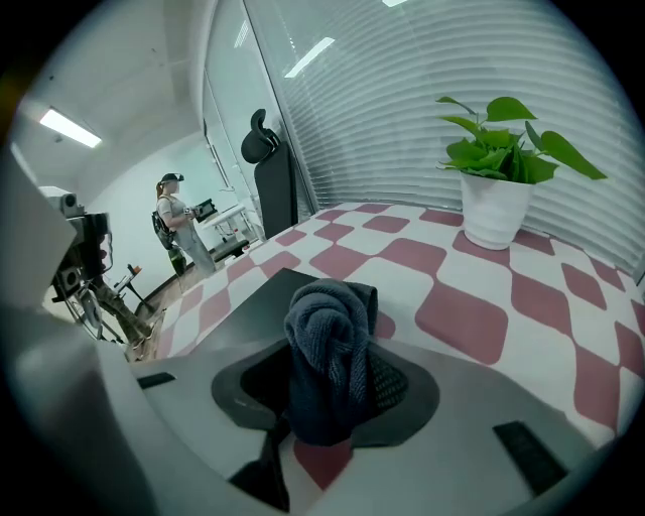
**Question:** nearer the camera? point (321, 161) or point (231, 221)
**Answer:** Point (321, 161).

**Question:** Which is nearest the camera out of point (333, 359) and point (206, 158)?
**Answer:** Point (333, 359).

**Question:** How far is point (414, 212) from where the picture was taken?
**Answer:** 30.0 cm.

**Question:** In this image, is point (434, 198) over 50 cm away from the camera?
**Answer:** No.

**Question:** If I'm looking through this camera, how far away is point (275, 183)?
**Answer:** 56.9 cm.

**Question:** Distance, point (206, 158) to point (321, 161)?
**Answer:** 349.2 cm.

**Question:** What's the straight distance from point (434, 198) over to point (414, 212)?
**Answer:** 7.2 cm.

